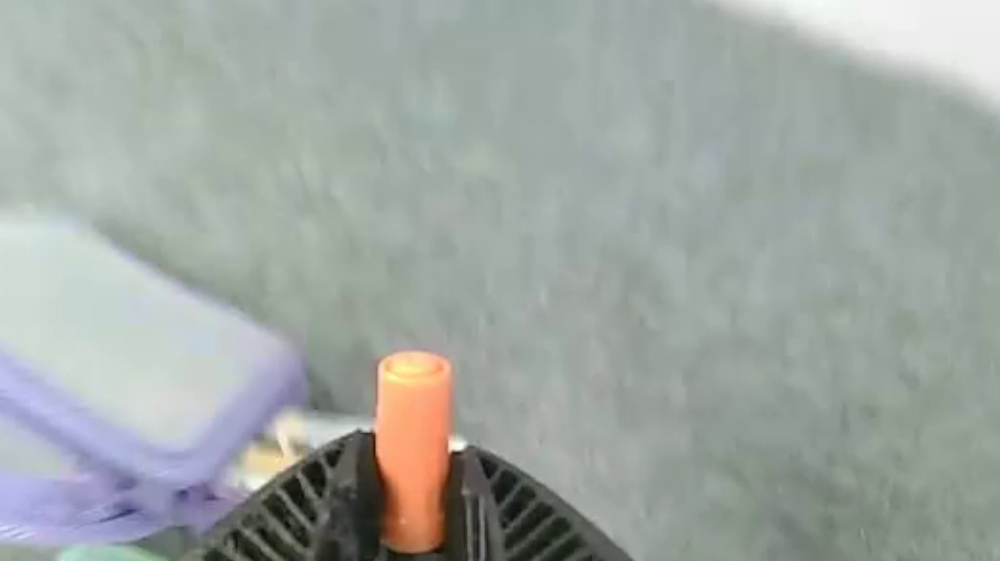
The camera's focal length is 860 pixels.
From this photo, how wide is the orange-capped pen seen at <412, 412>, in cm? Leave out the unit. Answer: 1.1
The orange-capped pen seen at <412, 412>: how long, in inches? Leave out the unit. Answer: 1.2
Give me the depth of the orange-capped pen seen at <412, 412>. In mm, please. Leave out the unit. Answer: 124
